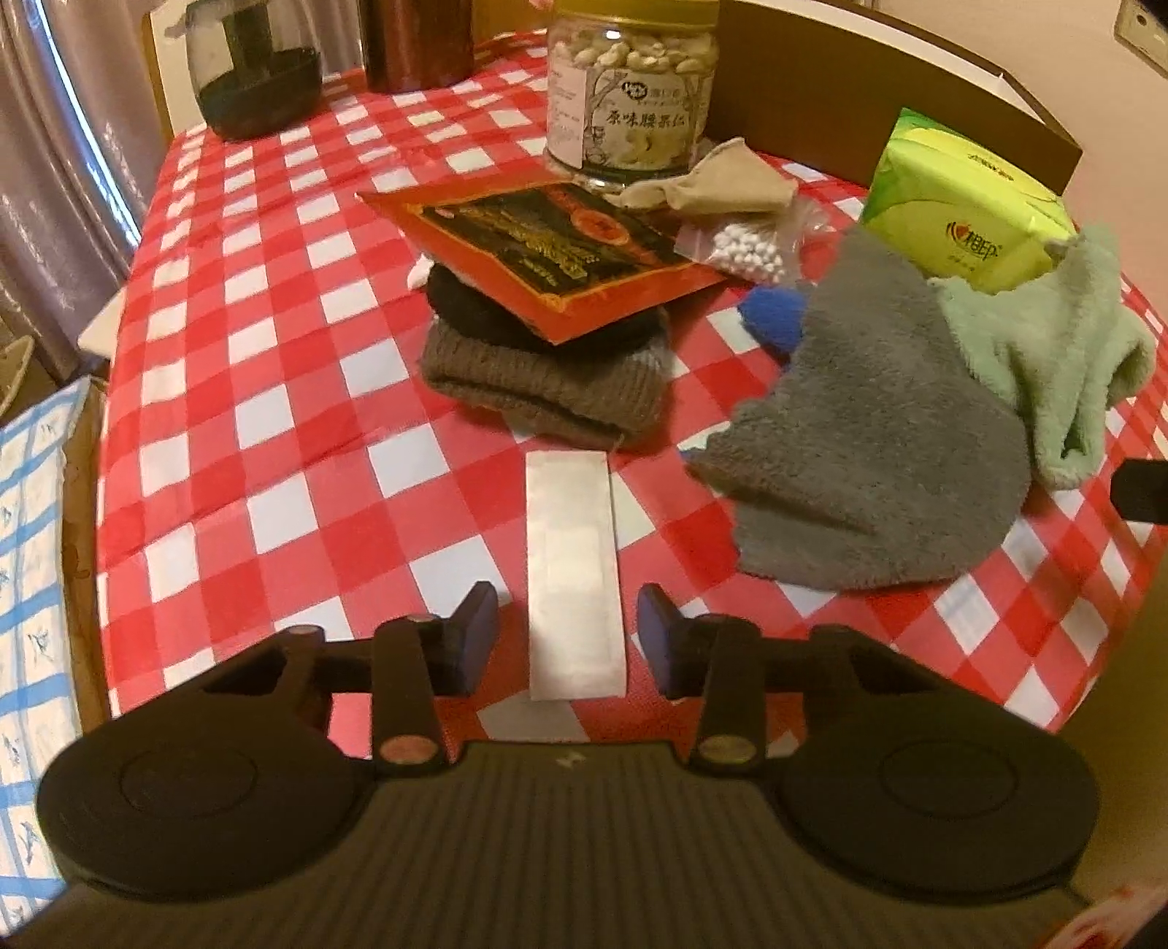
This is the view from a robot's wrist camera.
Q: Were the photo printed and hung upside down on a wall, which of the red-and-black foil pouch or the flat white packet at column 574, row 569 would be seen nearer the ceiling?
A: the flat white packet
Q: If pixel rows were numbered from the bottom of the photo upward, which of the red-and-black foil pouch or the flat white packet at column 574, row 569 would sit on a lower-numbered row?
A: the flat white packet
